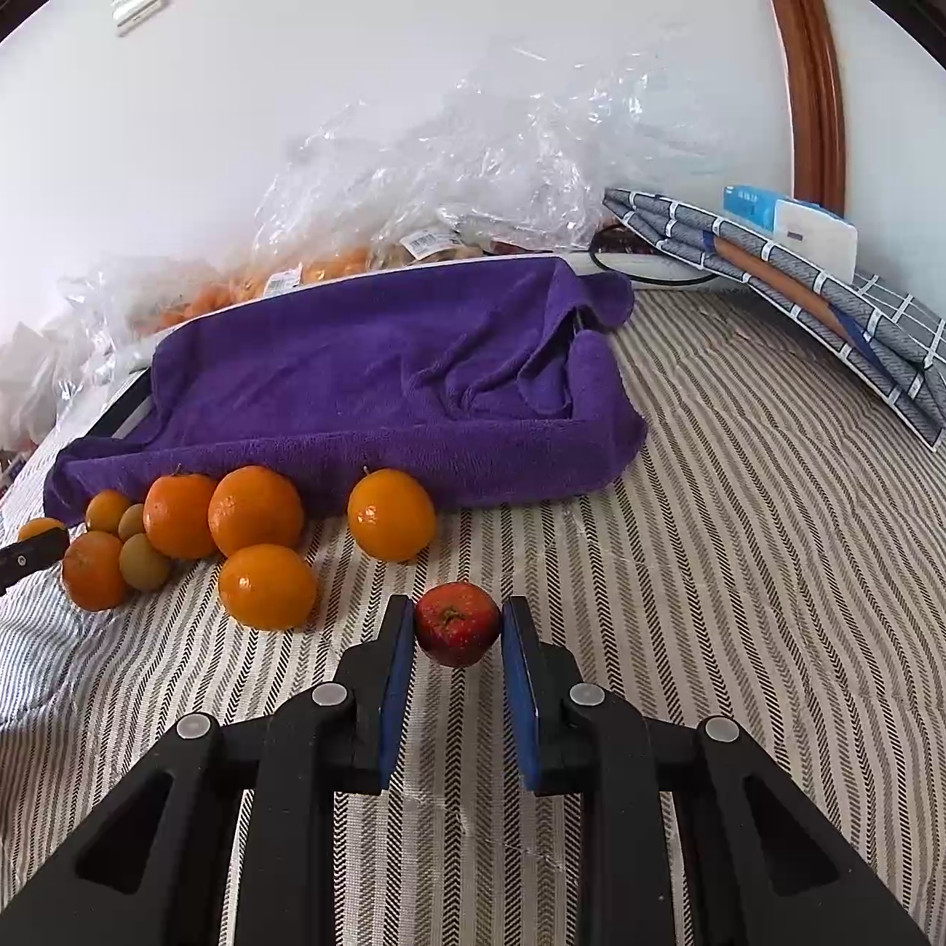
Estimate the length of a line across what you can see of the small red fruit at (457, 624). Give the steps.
Actual size ~ 2.3 cm
Opposite edges: (457, 582), (457, 666)
Apparent size = 666 - 582 = 84 px
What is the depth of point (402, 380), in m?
0.239
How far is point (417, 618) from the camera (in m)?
0.113
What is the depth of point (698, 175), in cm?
34.8
